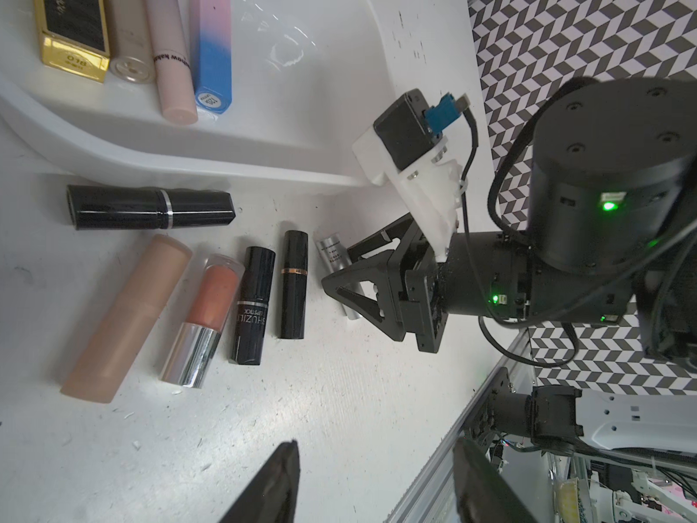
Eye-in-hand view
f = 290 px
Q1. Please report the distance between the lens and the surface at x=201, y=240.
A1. around 20.4 cm

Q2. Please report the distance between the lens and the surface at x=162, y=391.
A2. around 17.5 cm

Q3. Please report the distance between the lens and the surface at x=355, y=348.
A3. around 29.4 cm

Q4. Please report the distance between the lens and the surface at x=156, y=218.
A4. around 17.1 cm

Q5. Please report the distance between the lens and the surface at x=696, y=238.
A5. around 12.4 cm

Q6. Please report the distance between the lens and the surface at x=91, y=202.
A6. around 15.3 cm

